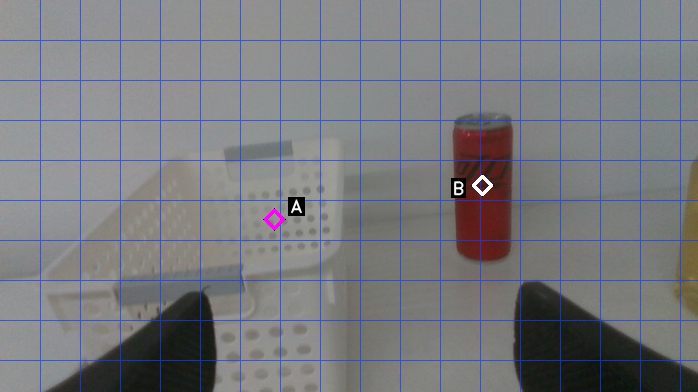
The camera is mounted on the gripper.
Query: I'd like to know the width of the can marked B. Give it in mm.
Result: 53mm.
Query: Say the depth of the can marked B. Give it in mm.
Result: 466mm.
